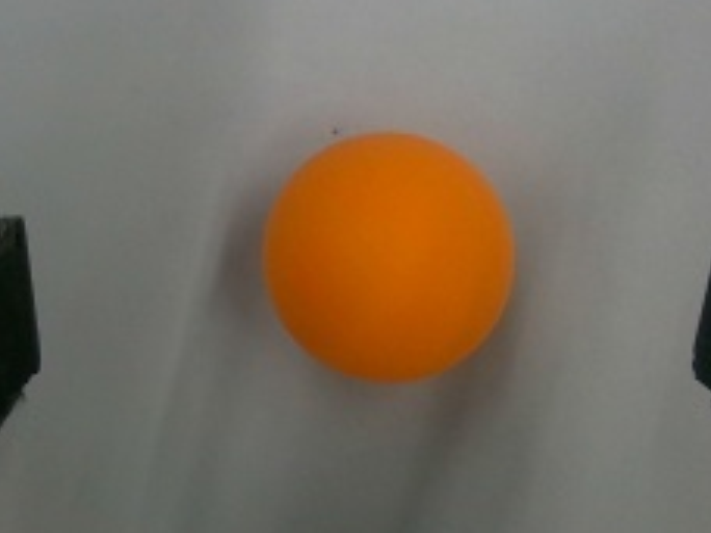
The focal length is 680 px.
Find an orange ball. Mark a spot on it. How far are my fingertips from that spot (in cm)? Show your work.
Where the fingertips would meet: at (363, 241), depth ≈ 11.4 cm
Orange ball: at (391, 229), depth ≈ 10.3 cm
Ahead = object depth - fingertip depth = 10.3 - 11.4 = -1.1 cm
Right of the fingertips ≈ 0.3 cm
Down from the fingertips ≈ -0.3 cm
Straight-line distance = sqrt(ahead^2 + right^2 + down^2) = sqrt((-1.1)^2 + 0.3^2 + (-0.3)^2) = 1.2 cm
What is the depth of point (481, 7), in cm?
14.3
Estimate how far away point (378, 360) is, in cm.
10.8
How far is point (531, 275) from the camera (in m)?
0.138
